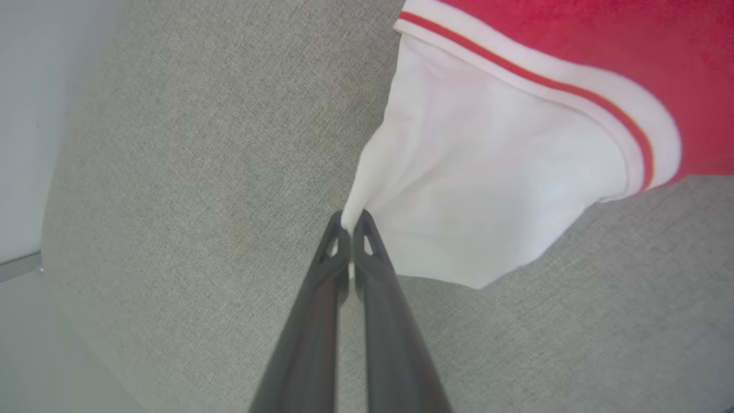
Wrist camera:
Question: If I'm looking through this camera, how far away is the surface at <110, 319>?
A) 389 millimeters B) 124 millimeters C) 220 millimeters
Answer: C

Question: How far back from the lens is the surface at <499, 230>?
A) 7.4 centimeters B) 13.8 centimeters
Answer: B

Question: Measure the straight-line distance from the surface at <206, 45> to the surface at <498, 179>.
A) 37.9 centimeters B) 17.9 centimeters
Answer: B

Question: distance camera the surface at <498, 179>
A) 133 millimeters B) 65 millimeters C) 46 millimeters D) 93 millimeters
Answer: A

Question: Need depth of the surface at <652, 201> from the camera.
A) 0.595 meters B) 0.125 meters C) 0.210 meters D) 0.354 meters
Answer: B

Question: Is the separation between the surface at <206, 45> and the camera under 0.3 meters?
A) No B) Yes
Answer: B

